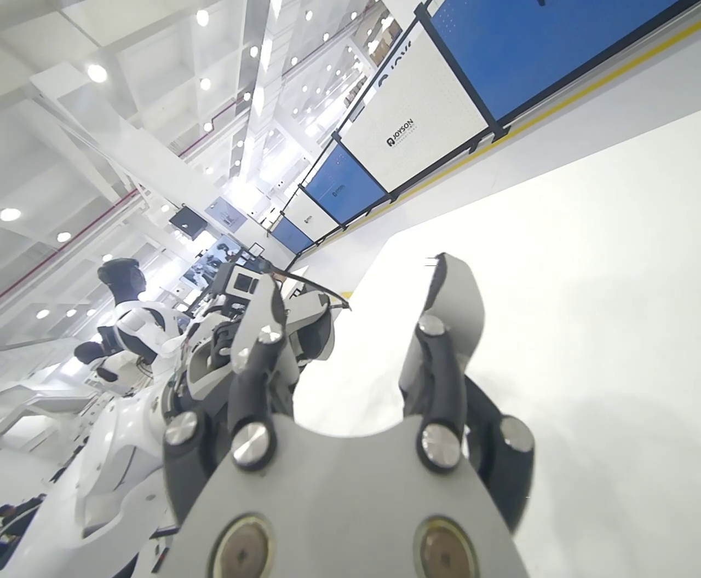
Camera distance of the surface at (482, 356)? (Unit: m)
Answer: 0.27 m
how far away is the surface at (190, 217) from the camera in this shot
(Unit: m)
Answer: 4.86 m
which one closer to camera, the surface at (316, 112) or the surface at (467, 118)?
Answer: the surface at (467, 118)
